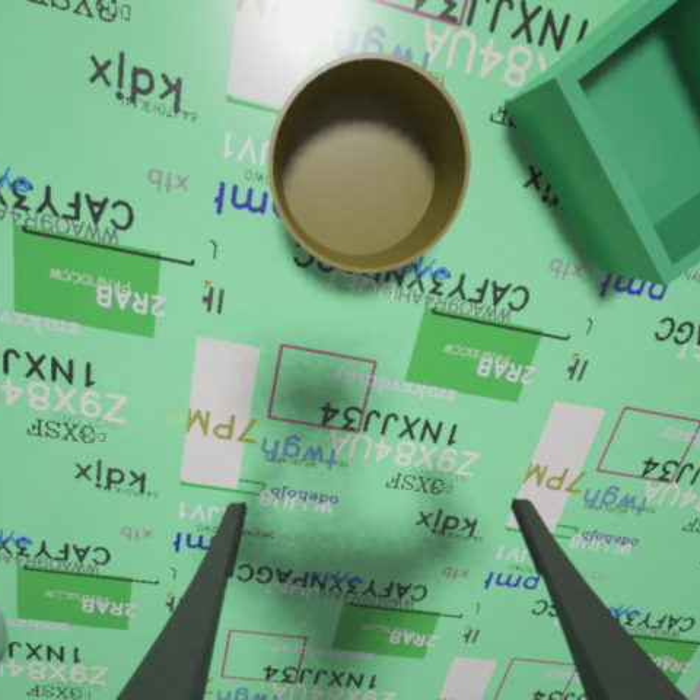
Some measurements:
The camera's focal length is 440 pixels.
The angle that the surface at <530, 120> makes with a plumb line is 0 deg.
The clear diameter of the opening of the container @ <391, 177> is 7.3 centimeters.
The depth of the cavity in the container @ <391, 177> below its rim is 4.1 centimeters.
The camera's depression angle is 71 deg.
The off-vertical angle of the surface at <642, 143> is 90 deg.
